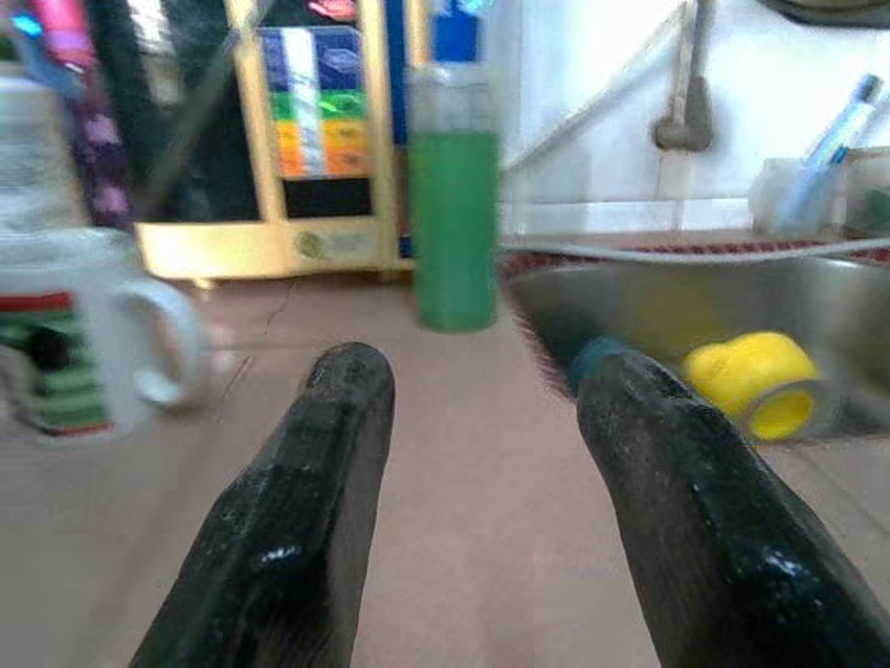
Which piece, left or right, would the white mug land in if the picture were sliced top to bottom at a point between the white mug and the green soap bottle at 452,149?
left
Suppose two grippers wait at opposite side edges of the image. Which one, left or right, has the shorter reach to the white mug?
left
